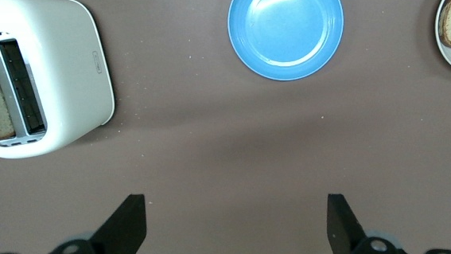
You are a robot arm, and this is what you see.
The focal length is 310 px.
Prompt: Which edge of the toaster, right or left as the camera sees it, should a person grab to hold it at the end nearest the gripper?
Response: Right.

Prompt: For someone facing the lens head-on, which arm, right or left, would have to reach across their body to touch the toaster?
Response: Left.

